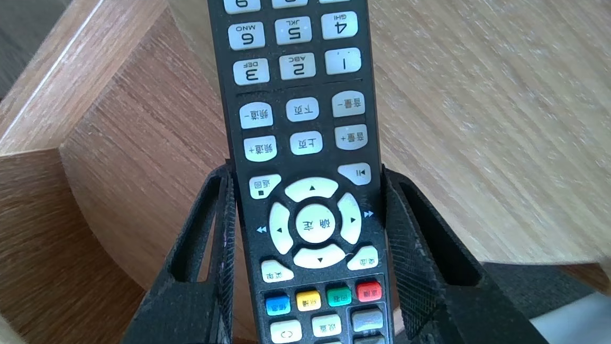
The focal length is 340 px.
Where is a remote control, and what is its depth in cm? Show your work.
Location: (292, 38)
Opposite edges: (236, 188), (379, 176)
Apparent size = sqrt((379 - 236)^2 + (188 - 176)^2) = 144 px
Physical size: about 4.6 cm
Distance from the camera = focal length * physical size / apparent size = 340 * 4.6 / 144 = 10.9 cm
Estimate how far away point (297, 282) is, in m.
0.113
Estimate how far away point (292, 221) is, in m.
0.109
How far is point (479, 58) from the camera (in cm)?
14.8
